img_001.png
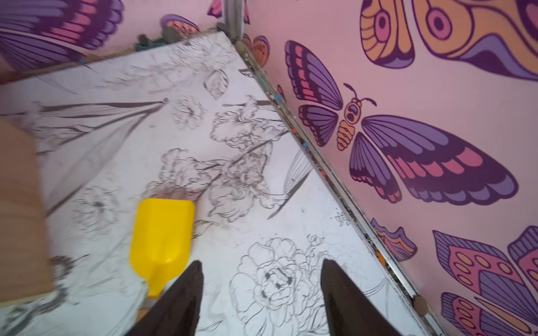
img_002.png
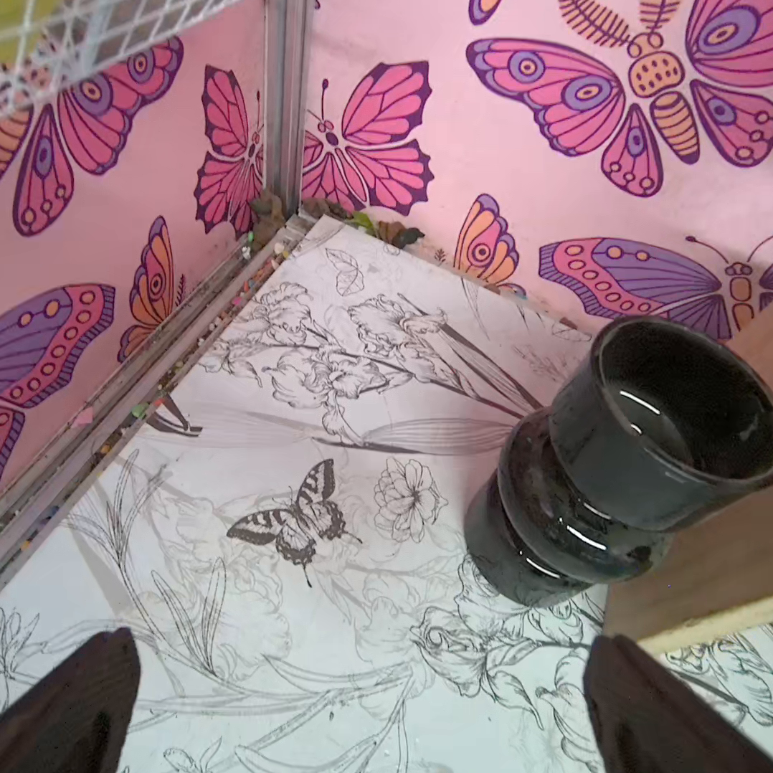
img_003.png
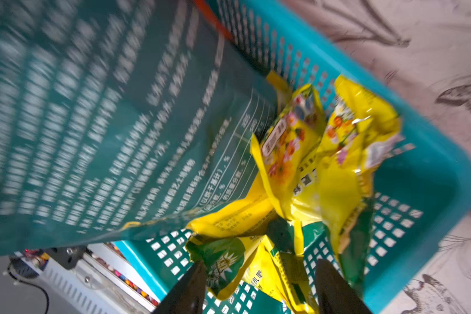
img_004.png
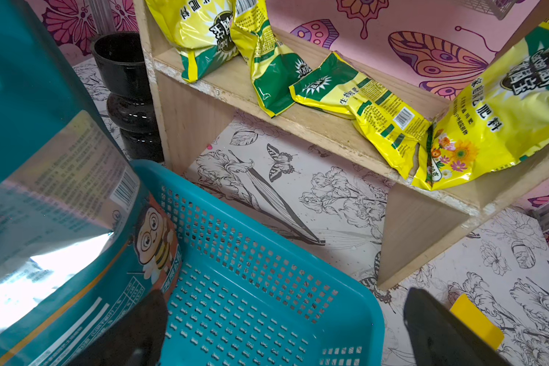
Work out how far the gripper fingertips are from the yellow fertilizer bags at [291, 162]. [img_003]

9.5 cm

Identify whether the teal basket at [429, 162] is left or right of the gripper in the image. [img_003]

right

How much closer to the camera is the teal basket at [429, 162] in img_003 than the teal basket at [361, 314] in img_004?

11.4 cm

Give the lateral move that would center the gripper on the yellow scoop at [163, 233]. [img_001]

12.6 cm left

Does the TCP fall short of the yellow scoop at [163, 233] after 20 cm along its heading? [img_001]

nope

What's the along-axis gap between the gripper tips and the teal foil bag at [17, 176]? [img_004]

7.5 cm

